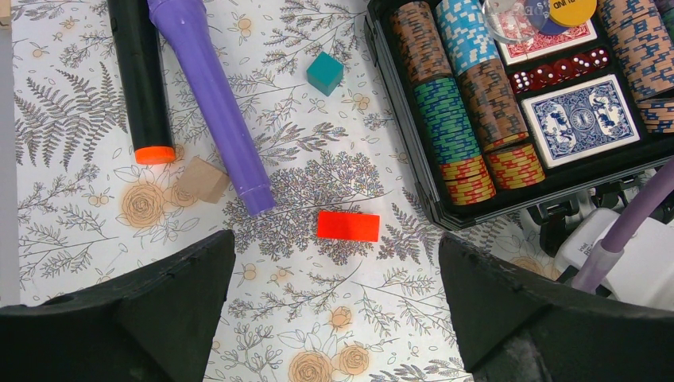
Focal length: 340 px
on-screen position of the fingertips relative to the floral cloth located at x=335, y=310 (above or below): Above.
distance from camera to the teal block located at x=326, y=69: 312 mm.
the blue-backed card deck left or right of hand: Right.
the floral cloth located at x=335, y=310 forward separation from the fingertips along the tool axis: 39 mm.
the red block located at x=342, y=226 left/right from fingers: Right by 6 mm.
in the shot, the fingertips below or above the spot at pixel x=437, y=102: Below.
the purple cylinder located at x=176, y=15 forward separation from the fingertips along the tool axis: 228 mm.
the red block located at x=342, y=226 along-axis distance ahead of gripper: 94 mm.
